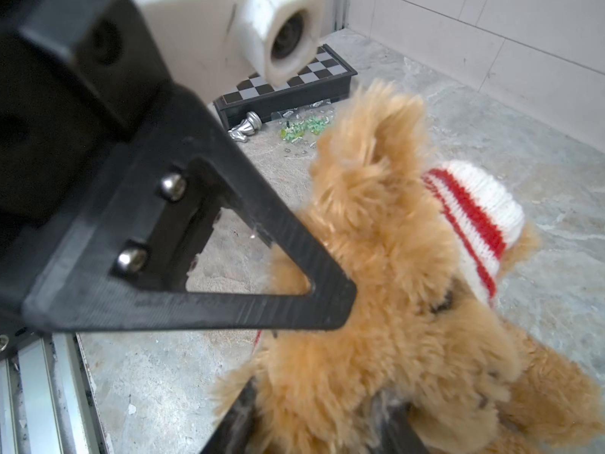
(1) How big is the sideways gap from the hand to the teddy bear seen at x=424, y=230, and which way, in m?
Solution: Right 0.040m
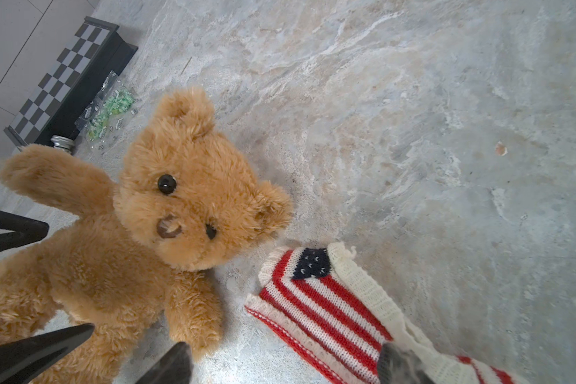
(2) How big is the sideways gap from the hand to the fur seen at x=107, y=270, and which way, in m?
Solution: Left 0.136m
